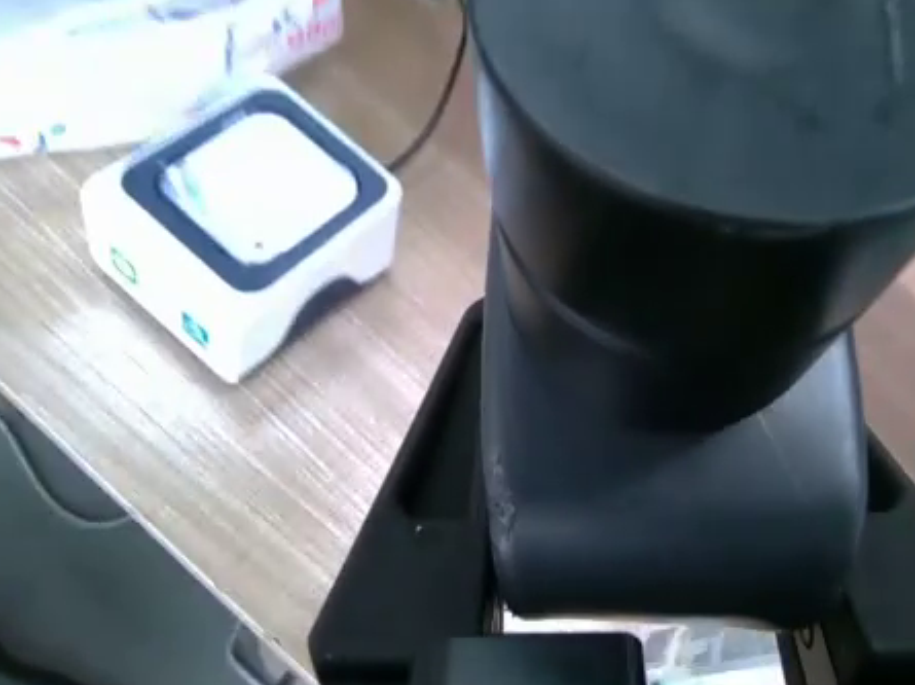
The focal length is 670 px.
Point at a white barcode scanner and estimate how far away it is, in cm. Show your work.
Location: (241, 217)
Endpoints: (136, 301), (348, 139)
Apparent size = √((348 − 136)² + (301 − 139)²) = 267 px
Physical size ≈ 12.7 cm
Distance from the camera = focal length × physical size / apparent size = 670 × 12.7 / 267 = 31.9 cm
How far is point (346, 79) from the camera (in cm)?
44.0
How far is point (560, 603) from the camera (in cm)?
7.3
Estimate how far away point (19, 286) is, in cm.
30.8
